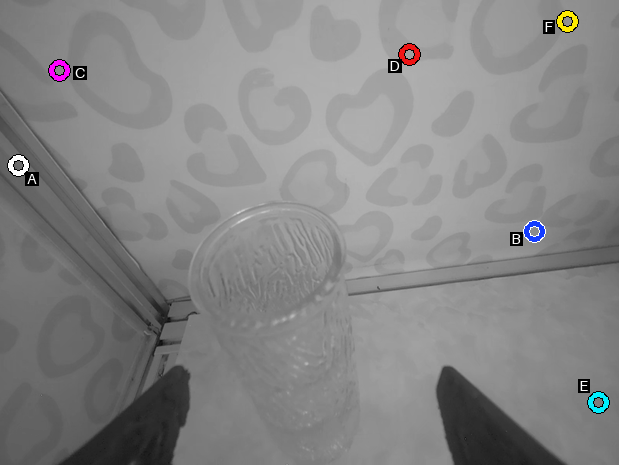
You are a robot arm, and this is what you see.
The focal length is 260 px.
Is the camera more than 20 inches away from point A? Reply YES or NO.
NO.
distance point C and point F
14.7 inches.
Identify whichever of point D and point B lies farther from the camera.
Point B.
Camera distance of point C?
7.5 inches.
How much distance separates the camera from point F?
7.5 inches.
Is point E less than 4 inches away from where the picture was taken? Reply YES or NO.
NO.
